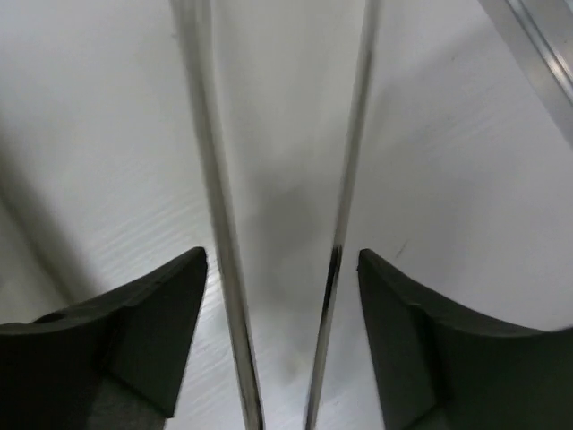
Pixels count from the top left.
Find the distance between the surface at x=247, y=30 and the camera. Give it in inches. Close to 7.6 in.
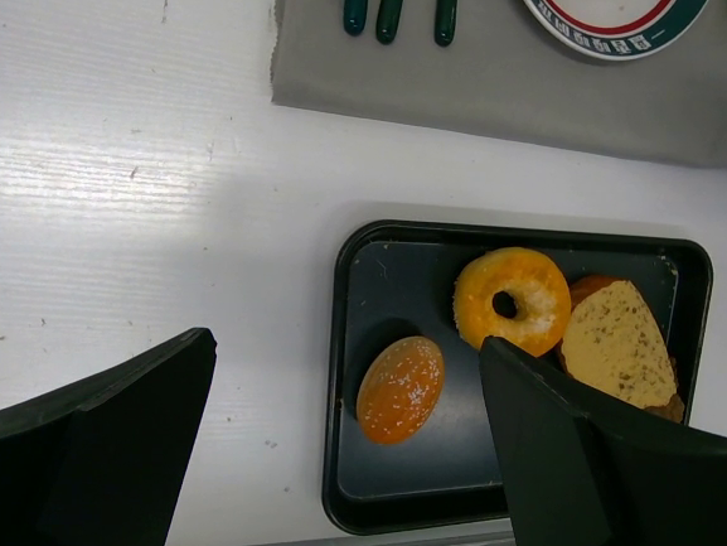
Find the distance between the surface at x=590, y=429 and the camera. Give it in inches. Close to 3.1 in.
